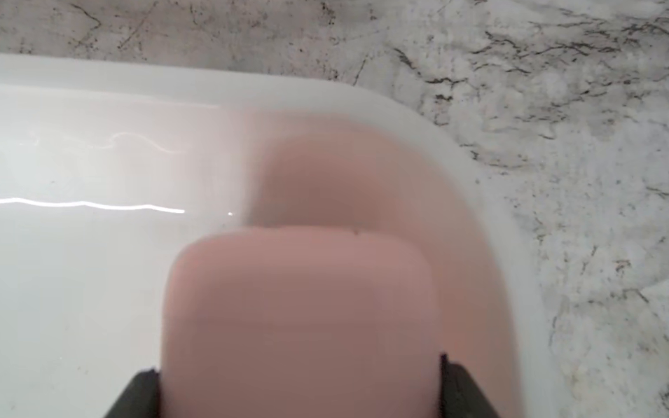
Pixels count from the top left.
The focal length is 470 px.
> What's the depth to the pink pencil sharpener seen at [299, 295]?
8.2 centimetres
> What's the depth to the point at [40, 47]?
15.7 centimetres
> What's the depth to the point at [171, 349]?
8.0 centimetres
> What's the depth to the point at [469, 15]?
19.1 centimetres
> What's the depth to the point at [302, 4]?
17.8 centimetres
